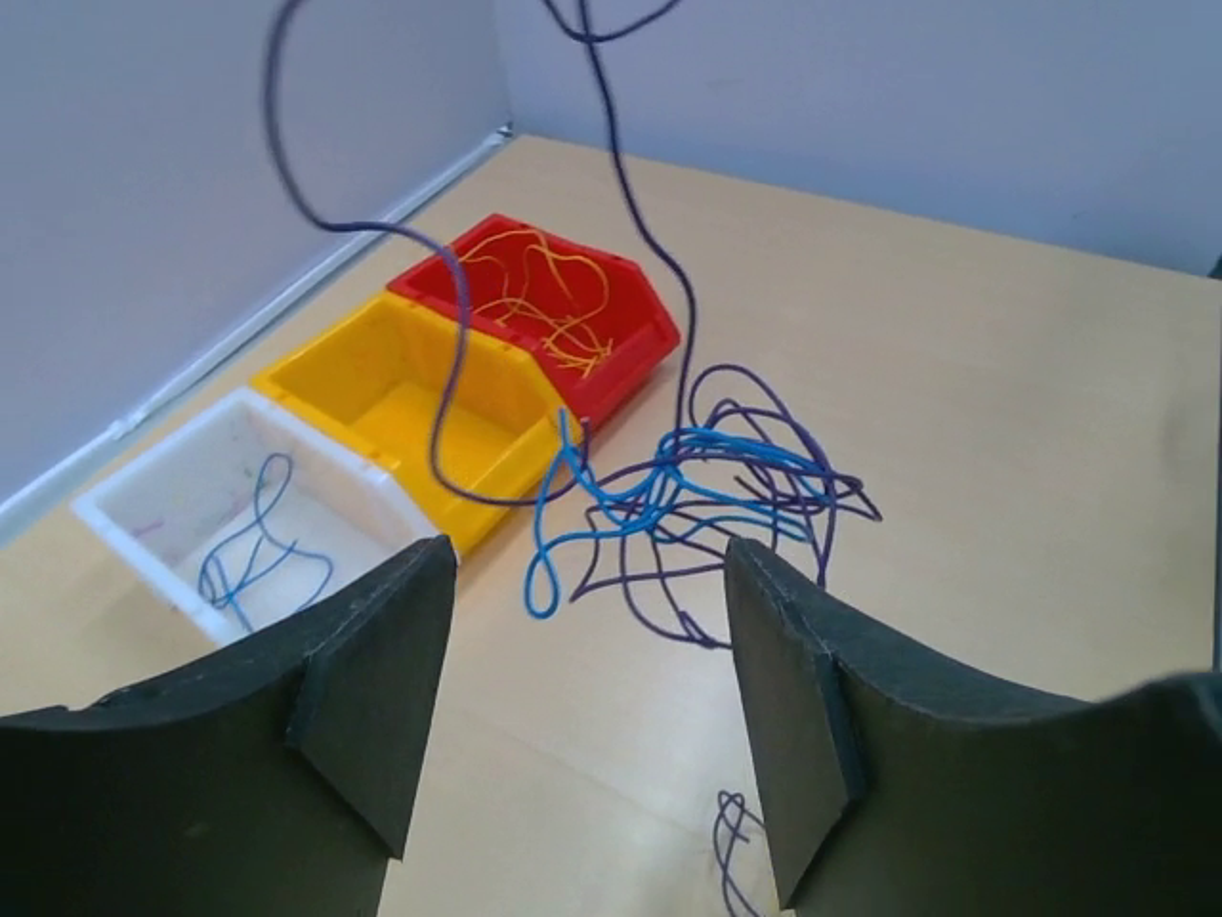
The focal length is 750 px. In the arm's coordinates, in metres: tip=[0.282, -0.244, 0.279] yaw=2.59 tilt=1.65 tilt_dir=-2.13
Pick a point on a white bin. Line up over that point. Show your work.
White bin: at (167, 507)
Where the gripper would land: (645, 902)
Offset right in the picture ≈ -0.284 m
Offset up in the picture ≈ 0.207 m
Picture right, in the arm's axes = (cos(yaw), sin(yaw)) = (cos(2.59), sin(2.59)) = (-0.852, 0.524)
Picture up, in the arm's axes = (-sin(yaw), cos(yaw)) = (-0.524, -0.852)
Move = offset right · picture right + offset up · picture up = -0.284 · (-0.852, 0.524) + 0.207 · (-0.524, -0.852) = (0.133, -0.325) m
New position = tip + move = (0.282, -0.244) + (0.133, -0.325) = (0.415, -0.569) m
Distance to move = √(0.133² + (-0.325)²) = 0.351 m
Lined up before the move (within 0.02 m)? 0.351 ≥ 0.02, so no
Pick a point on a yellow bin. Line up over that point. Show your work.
Yellow bin: at (367, 381)
Where the gripper would land: (645, 902)
Offset right in the picture ≈ -0.190 m
Offset up in the picture ≈ 0.333 m
Picture right, in the arm's axes = (cos(yaw), sin(yaw)) = (cos(2.59), sin(2.59)) = (-0.852, 0.524)
Picture up, in the arm's axes = (-sin(yaw), cos(yaw)) = (-0.524, -0.852)
Move = offset right · picture right + offset up · picture up = -0.190 · (-0.852, 0.524) + 0.333 · (-0.524, -0.852) = (-0.013, -0.383) m
New position = tip + move = (0.282, -0.244) + (-0.013, -0.383) = (0.269, -0.627) m
Distance to move = √((-0.013)² + (-0.383)²) = 0.383 m
Lined up before the move (within 0.02 m)? 0.383 ≥ 0.02, so no
